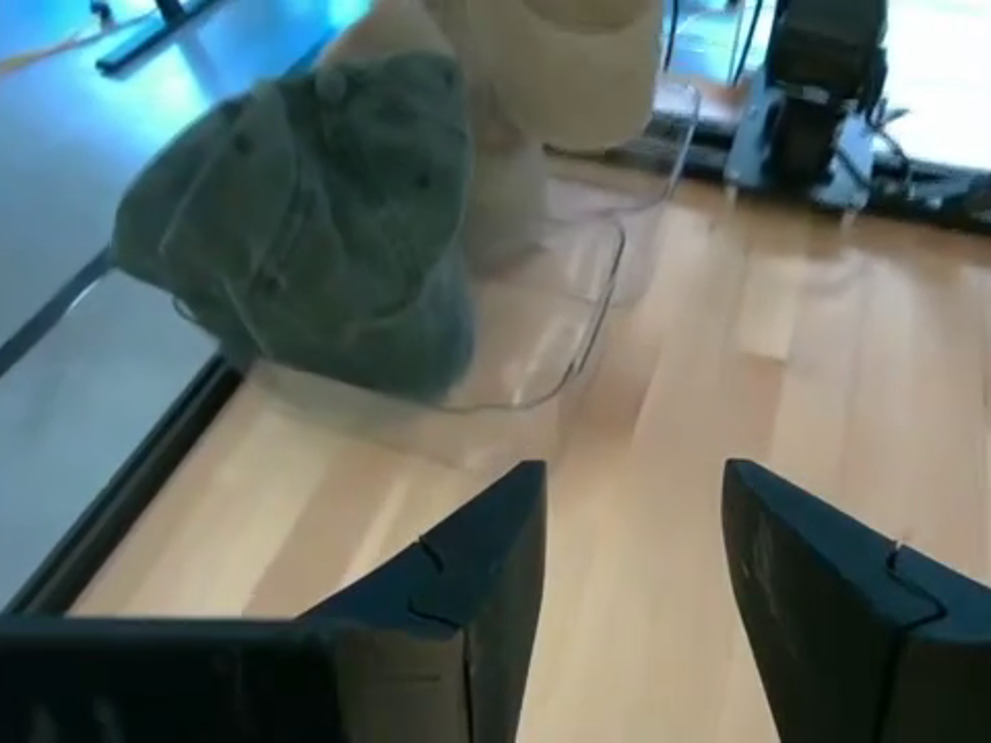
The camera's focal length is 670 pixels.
Question: Which way, left or right, is the wrong direction to pan the camera to centre the grey hat?
Options: left | right
Answer: right

Question: Trimming the image from the top edge downward, which of the top button near (331, 81) or the grey hat stays visible longer?
Options: the grey hat | the top button
Answer: the grey hat

Question: Would packing the grey hat away shrink the tally of items left of the gripper in the camera's view?
Options: no | yes
Answer: yes

Question: Cutting away the image from the top down, is the top button near (331, 81) gone before the grey hat?
Options: yes | no
Answer: yes

